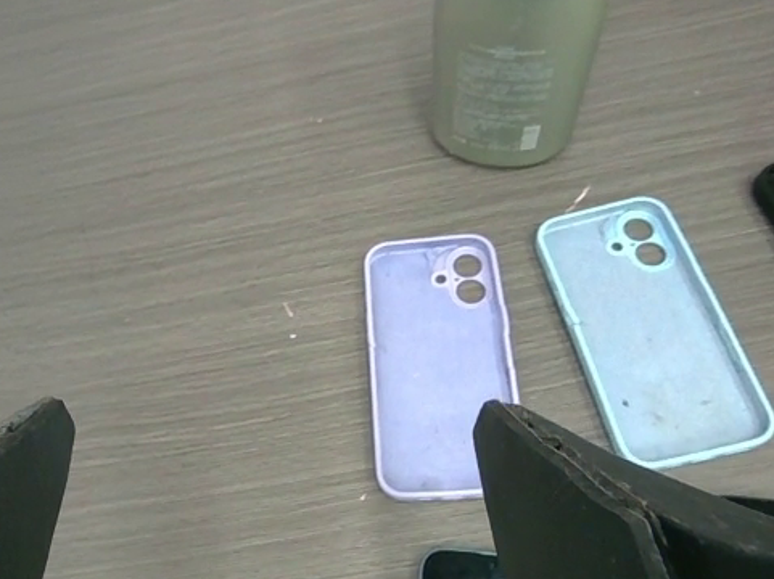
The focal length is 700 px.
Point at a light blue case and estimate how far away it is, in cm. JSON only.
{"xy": [679, 394], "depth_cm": 35.6}
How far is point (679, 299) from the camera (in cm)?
37.7
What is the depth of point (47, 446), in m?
0.134
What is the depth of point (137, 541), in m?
0.368
